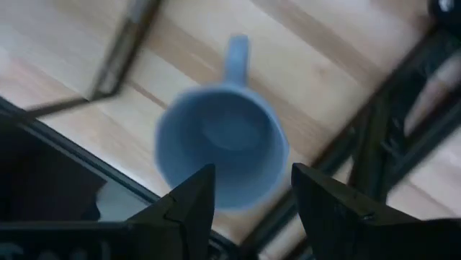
**I'm aiming for the blue-grey handled mug: left or right from here? Tell me briefly.**
Looks like left.

**Suppose you drive the end effector forward by 2 inches. Would you still come up short of the blue-grey handled mug? Return a boolean.**
True

